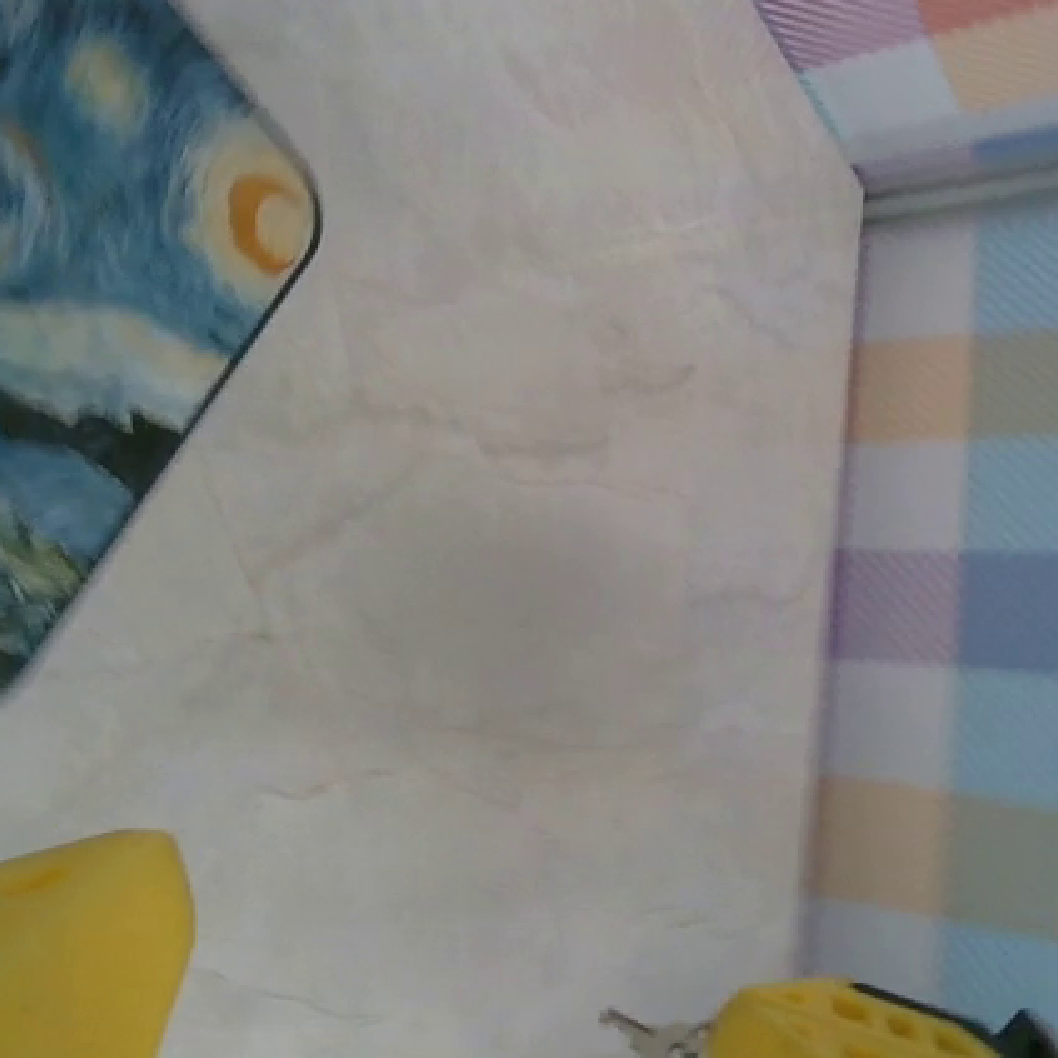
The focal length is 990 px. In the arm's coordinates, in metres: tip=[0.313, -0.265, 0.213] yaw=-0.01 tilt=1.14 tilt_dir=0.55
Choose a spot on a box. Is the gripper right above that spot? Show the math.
Box: pixel (13, 308)
Spot straight below the gripper: left of the image
Error right in the image ≈ 0.006 m
Error up in the image ≈ 0.072 m
Image right, in the arm's axes = (cos(yaw), sin(yaw)) = (cos(-0.01), sin(-0.01)) = (1.000, -0.010)
Image up, in the arm's axes = (-sin(yaw), cos(yaw)) = (0.010, 1.000)
Move = error right × image right + error up × image up = 0.006 × (1.000, -0.010) + 0.072 × (0.010, 1.000) = (0.007, 0.072) m
Target = tip + move = (0.313, -0.265) + (0.007, 0.072) = (0.320, -0.193) m
Distance to move = √(0.007² + 0.072²) = 0.072 m
Lined up (within 0.02 m)? 0.072 ≥ 0.02, so no
